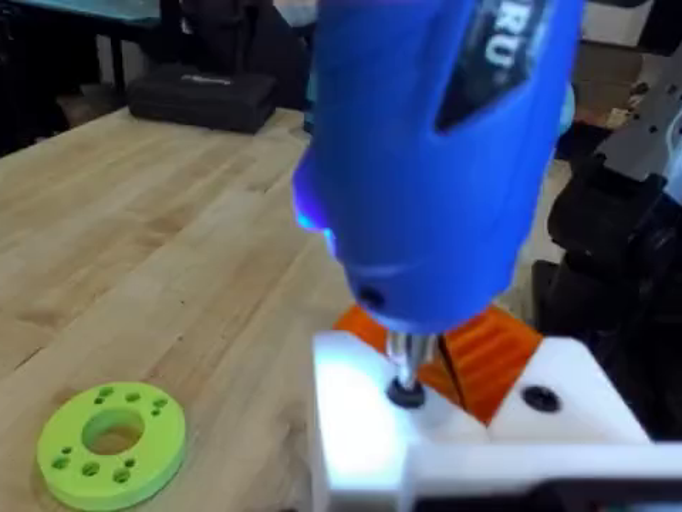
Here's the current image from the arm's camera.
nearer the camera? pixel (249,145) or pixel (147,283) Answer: pixel (147,283)
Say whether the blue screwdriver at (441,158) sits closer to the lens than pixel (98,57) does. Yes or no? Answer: yes
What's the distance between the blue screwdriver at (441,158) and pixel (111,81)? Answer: 121.2 inches
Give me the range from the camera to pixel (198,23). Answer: 63.7 inches
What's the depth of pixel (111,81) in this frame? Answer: 108.0 inches
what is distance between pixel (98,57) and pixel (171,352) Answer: 106.5 inches
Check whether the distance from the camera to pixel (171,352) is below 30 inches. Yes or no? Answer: yes
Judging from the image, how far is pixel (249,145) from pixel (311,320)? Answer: 17.4 inches
